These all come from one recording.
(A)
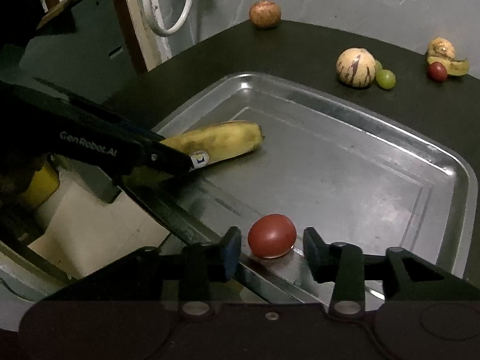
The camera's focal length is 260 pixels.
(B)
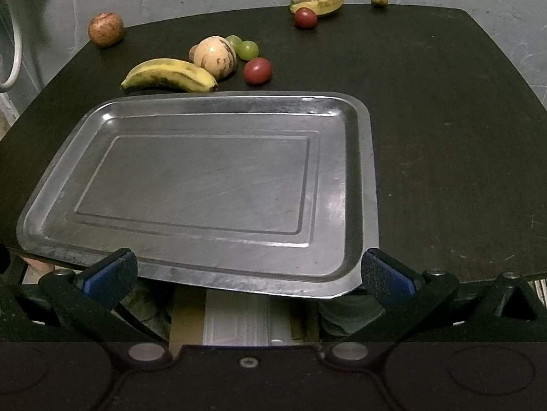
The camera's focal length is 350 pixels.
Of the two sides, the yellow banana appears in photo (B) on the left.
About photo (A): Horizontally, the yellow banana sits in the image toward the right.
